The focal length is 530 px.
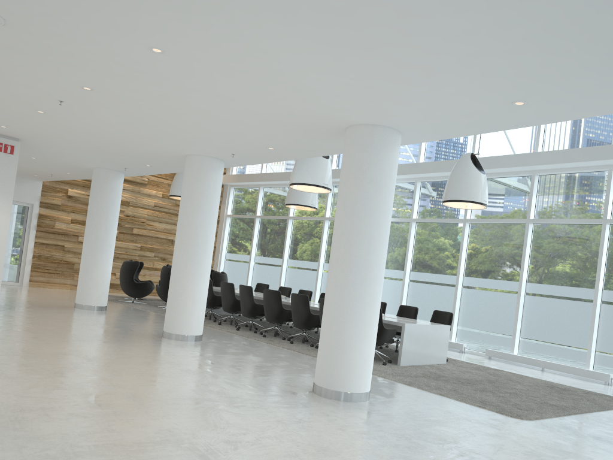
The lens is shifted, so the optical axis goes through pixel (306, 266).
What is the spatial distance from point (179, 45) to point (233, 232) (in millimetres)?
15038

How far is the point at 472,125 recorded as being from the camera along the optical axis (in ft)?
18.2

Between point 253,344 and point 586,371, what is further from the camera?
point 586,371

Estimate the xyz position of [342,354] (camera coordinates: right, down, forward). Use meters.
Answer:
(0.40, 0.98, 5.90)

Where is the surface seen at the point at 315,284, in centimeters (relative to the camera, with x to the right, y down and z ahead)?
(29, 55, 1633)

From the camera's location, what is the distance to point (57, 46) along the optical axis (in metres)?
4.80

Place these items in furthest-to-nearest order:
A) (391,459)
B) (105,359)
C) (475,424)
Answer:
(105,359) > (475,424) > (391,459)

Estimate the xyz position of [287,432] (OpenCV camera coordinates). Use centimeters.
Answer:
(-16, 139, 447)

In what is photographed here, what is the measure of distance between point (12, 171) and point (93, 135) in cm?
211

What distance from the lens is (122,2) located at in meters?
3.81

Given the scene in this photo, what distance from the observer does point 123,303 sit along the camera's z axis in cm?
1378

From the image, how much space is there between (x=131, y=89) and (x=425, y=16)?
11.7 ft

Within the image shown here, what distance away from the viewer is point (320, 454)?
400 centimetres

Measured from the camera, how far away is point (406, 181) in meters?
14.3

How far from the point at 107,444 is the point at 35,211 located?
45.0 feet

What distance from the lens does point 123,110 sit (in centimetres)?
669

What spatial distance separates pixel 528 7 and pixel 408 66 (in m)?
1.19

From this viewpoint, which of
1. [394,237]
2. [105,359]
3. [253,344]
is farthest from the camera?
[394,237]

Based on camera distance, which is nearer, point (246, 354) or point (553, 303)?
point (246, 354)

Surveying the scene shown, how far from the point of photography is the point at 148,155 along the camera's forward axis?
9.45 metres

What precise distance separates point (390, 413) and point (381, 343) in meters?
3.35

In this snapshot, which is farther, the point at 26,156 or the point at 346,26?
the point at 26,156

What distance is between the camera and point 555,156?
11.1m
